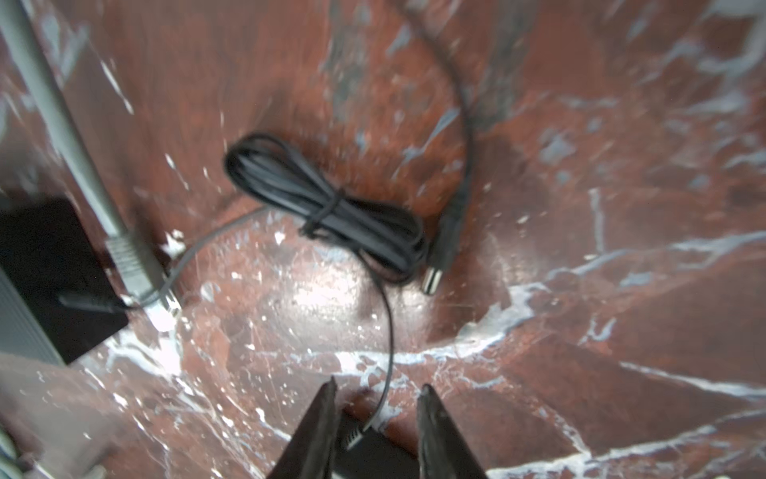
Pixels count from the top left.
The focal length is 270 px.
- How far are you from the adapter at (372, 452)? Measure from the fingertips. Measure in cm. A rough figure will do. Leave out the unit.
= 3
